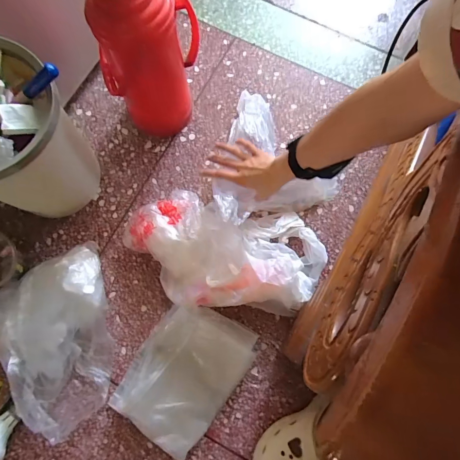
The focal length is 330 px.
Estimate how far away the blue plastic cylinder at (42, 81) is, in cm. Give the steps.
Opposite edges: (55, 65), (27, 98)
Real size ≈ 6.8 cm
Size in pixels = √((55 - 27)² + (98 - 65)²) = 43 px
Distance from the camera = focal length · real size / size in pixels = 330 · 6.8 / 43 = 52.2 cm
